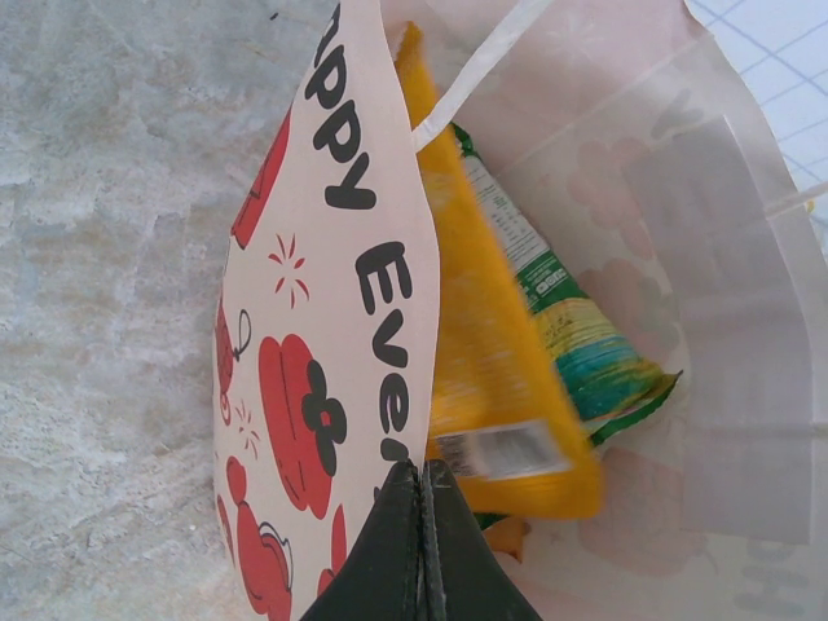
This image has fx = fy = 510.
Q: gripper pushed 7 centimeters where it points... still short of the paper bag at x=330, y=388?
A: nope
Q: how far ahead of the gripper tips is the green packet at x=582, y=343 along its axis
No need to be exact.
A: ~4 inches
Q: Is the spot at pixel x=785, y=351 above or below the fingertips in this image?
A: above
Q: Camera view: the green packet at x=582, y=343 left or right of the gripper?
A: right
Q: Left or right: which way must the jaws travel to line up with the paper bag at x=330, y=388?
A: left
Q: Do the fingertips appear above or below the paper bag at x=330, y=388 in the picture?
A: below
